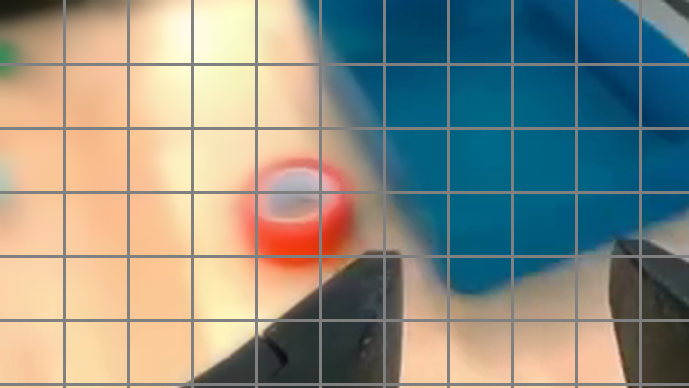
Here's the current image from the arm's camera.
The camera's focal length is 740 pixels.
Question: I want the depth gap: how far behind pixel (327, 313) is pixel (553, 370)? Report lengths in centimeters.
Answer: 26.9 cm

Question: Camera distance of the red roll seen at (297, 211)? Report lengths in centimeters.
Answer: 43.4 cm

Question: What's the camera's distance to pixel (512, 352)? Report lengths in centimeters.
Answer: 36.0 cm

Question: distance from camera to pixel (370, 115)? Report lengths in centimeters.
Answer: 40.2 cm

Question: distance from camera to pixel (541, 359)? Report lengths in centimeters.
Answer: 35.6 cm

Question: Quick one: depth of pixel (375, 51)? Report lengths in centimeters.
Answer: 55.2 cm

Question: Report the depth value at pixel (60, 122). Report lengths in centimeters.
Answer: 52.6 cm

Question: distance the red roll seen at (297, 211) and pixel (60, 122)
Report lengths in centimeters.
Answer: 19.8 cm

